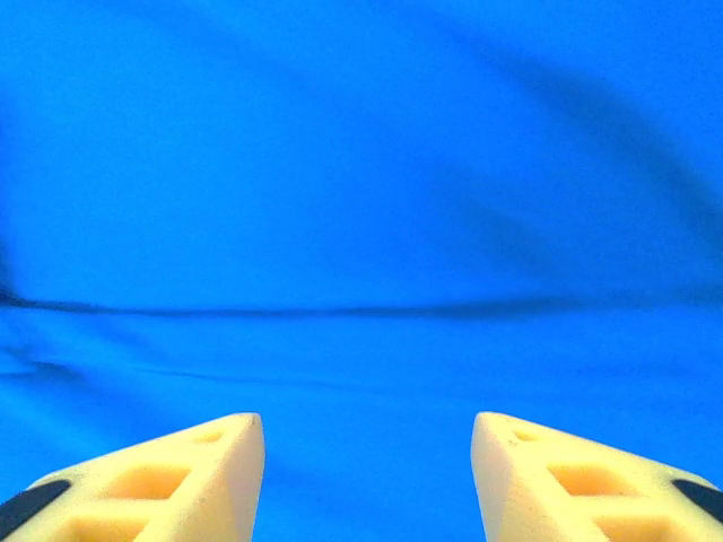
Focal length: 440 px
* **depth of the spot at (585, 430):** 152mm
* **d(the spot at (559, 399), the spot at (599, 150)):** 86mm
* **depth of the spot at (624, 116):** 146mm
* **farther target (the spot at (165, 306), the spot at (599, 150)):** the spot at (165, 306)
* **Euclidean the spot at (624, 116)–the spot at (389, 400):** 127mm
